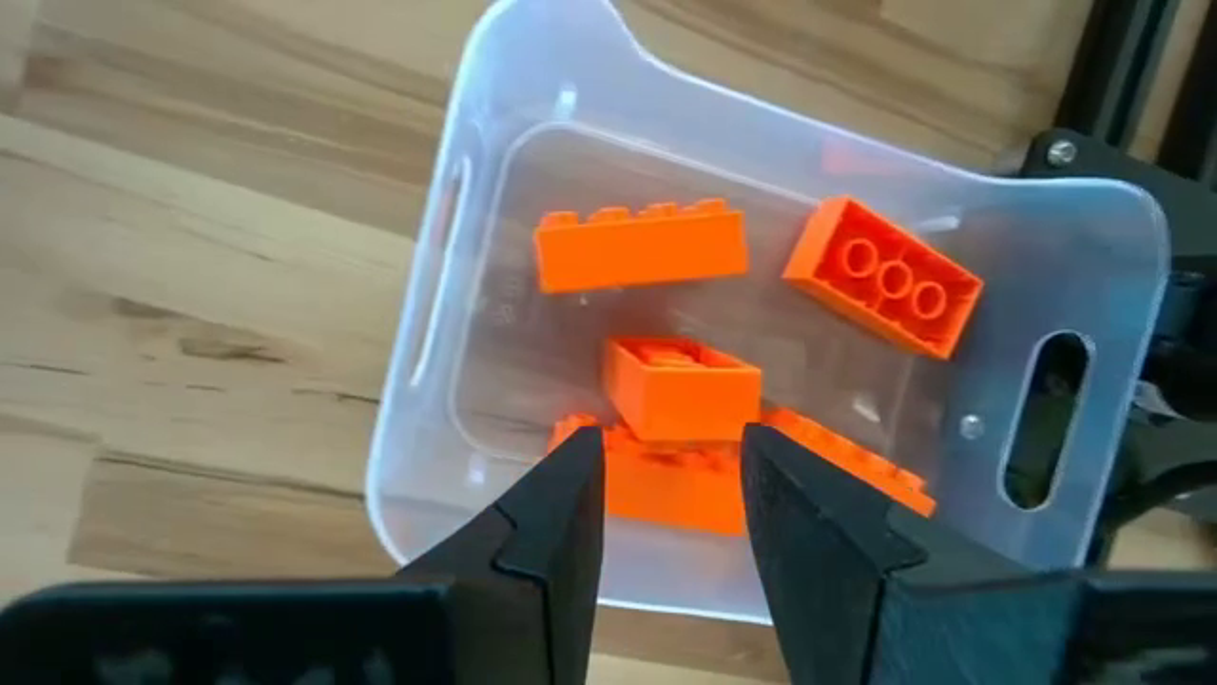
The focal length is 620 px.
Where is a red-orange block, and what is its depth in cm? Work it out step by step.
Pixel: (871, 273)
Edges: (805, 231), (963, 326)
Apparent span = √((963 − 805)² + (326 − 231)²) = 184 px
Real span ≈ 6.6 cm
Depth = focal length × real span / apparent span = 620 × 6.6 / 184 = 22.2 cm
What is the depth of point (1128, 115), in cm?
23.9
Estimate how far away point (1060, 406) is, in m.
0.214
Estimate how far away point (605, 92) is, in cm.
19.5
